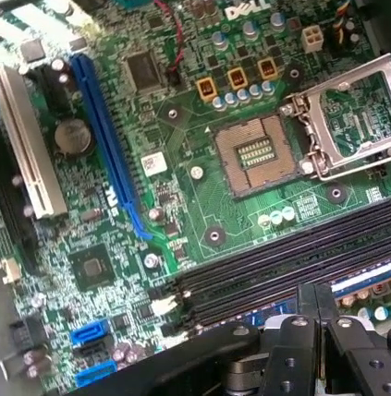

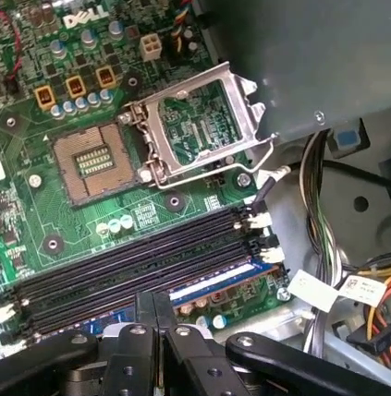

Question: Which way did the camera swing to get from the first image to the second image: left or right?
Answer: right

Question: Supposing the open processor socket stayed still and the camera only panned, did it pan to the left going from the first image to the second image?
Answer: no

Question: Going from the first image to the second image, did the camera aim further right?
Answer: yes

